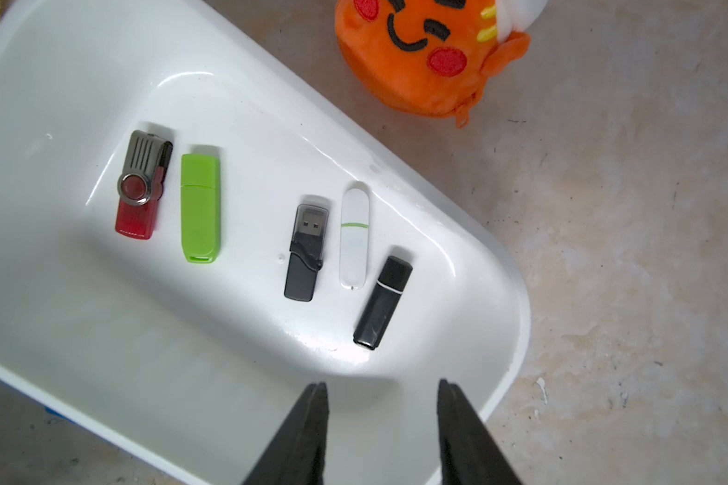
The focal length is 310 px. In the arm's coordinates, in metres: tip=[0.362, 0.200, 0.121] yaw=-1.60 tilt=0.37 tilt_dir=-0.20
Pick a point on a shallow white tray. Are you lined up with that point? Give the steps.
Shallow white tray: at (169, 351)
Where the gripper would land: (359, 292)
Gap right in the image ~ -0.109 m
Gap up in the image ~ -0.026 m
Image right, in the arm's axes = (cos(yaw), sin(yaw)) = (cos(-1.60), sin(-1.60)) = (-0.029, -1.000)
Image up, in the arm's axes = (-sin(yaw), cos(yaw)) = (1.000, -0.029)
Move = gap right * image right + gap up * image up = -0.109 * (-0.029, -1.000) + (-0.026) * (1.000, -0.029) = (-0.023, 0.110) m
Target = tip + move = (0.362, 0.200) + (-0.023, 0.110) = (0.339, 0.310) m
Distance to move = sqrt((-0.023)**2 + 0.110**2) = 0.112 m
Lined up (within 0.02 m)? 0.112 >= 0.02, so no
